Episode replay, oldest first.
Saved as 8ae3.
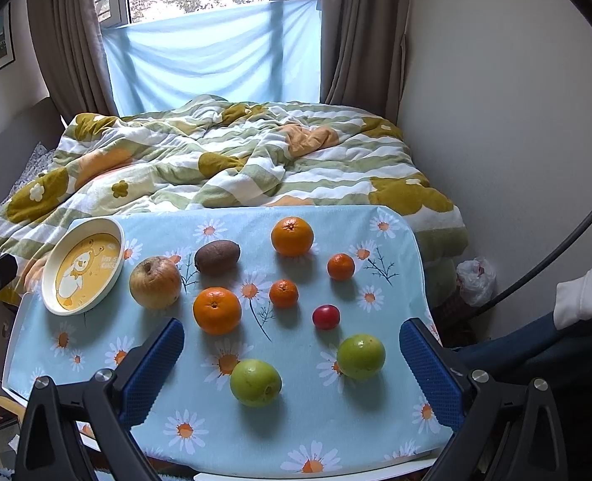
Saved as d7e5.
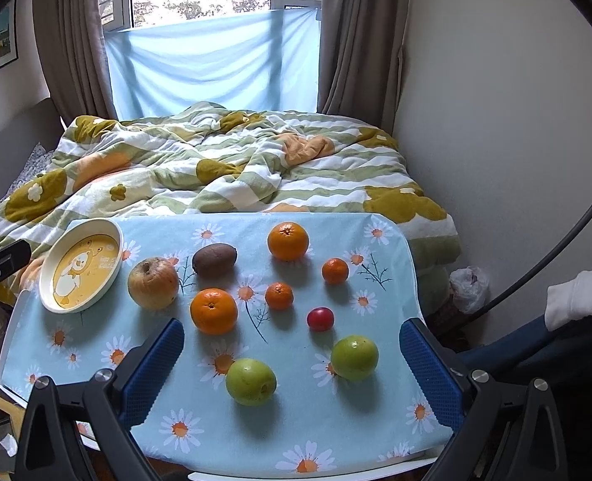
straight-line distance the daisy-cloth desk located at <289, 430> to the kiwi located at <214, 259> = 239 millimetres
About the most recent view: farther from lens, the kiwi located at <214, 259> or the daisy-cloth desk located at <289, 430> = the kiwi
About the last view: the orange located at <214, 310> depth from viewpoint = 277 millimetres
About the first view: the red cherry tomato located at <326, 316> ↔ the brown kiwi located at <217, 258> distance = 161 millimetres
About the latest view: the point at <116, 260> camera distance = 320 millimetres
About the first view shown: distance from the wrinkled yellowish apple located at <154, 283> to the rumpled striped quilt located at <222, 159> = 599 millimetres
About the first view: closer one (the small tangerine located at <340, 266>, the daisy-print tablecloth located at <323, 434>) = the daisy-print tablecloth
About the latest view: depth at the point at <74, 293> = 301 millimetres
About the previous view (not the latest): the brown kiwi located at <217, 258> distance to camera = 332 millimetres
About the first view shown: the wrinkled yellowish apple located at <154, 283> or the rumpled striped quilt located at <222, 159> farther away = the rumpled striped quilt
